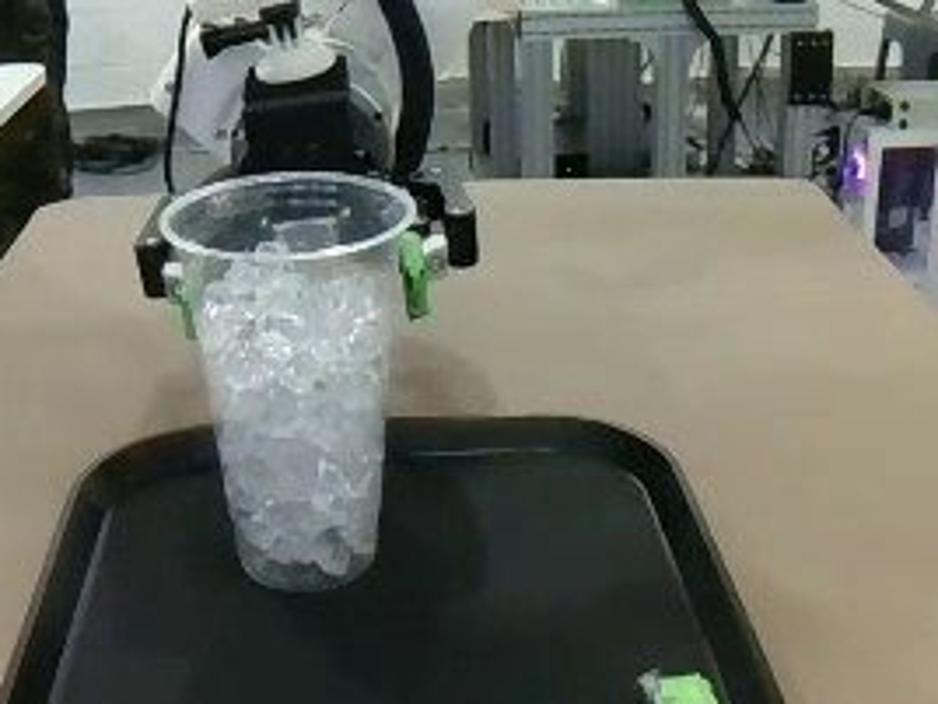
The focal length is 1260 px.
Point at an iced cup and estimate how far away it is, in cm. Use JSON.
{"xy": [306, 292], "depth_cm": 42.9}
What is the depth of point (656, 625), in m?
0.457
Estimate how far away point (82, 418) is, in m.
0.631
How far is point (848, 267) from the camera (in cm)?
75.6
